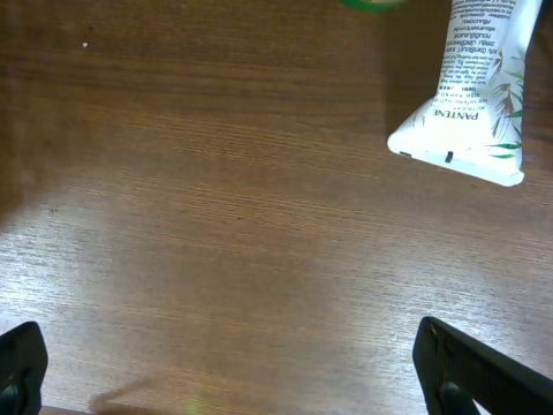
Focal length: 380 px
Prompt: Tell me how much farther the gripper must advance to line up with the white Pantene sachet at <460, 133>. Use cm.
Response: The white Pantene sachet at <460, 133> is 13.1 cm ahead.

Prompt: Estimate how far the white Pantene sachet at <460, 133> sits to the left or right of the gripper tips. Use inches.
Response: Around 5.0 in to the right.

